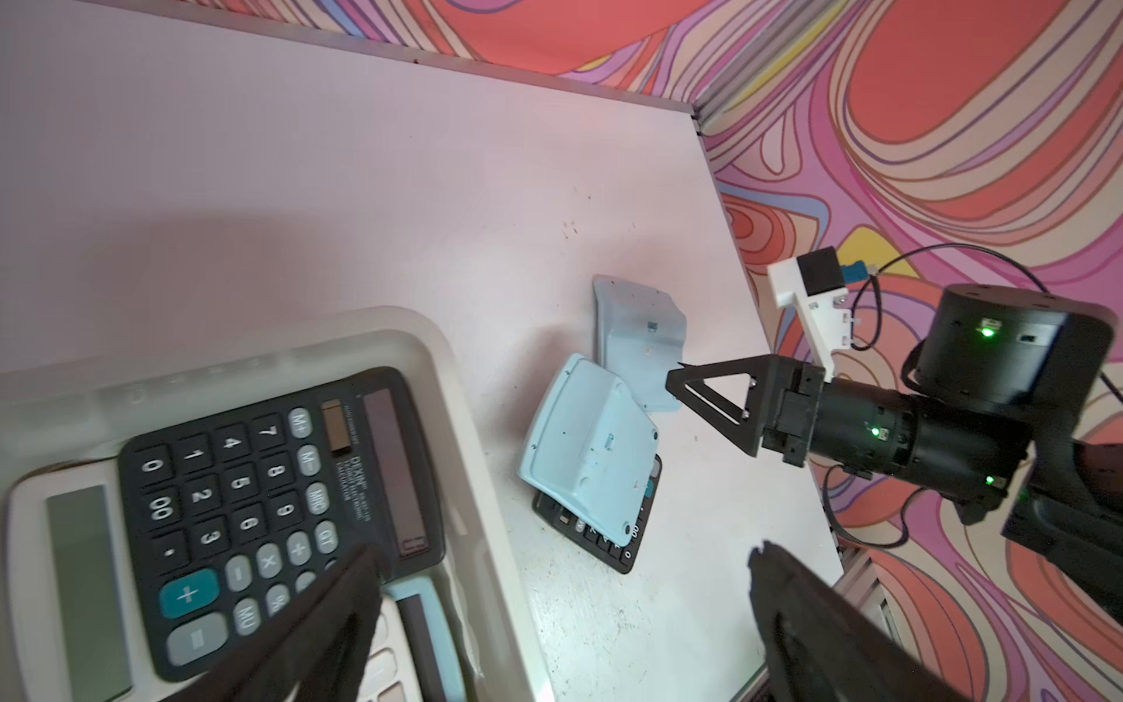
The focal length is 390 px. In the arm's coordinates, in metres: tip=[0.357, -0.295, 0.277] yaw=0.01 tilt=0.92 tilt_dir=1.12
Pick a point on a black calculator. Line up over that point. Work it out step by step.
Black calculator: at (243, 505)
Where the gripper would land: (419, 519)
Error right in the image ≈ -0.091 m
Error up in the image ≈ 0.010 m
Image right, in the arm's axes = (cos(yaw), sin(yaw)) = (cos(0.01), sin(0.01)) = (1.000, 0.010)
Image up, in the arm's axes = (-sin(yaw), cos(yaw)) = (-0.010, 1.000)
Move = error right * image right + error up * image up = -0.091 * (1.000, 0.010) + 0.010 * (-0.010, 1.000) = (-0.091, 0.009) m
New position = tip + move = (0.357, -0.295) + (-0.091, 0.009) = (0.266, -0.286) m
Distance to move = sqrt((-0.091)^2 + 0.009^2) = 0.091 m
Lined up before the move (within 0.02 m)? 0.091 >= 0.02, so no
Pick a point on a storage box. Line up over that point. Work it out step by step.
Storage box: at (364, 331)
Where the gripper would land: (419, 519)
Error right in the image ≈ -0.047 m
Error up in the image ≈ 0.085 m
Image right, in the arm's axes = (cos(yaw), sin(yaw)) = (cos(0.01), sin(0.01)) = (1.000, 0.010)
Image up, in the arm's axes = (-sin(yaw), cos(yaw)) = (-0.010, 1.000)
Move = error right * image right + error up * image up = -0.047 * (1.000, 0.010) + 0.085 * (-0.010, 1.000) = (-0.048, 0.085) m
New position = tip + move = (0.357, -0.295) + (-0.048, 0.085) = (0.309, -0.210) m
Distance to move = sqrt((-0.048)^2 + 0.085^2) = 0.098 m
Lined up before the move (within 0.02 m)? 0.098 >= 0.02, so no
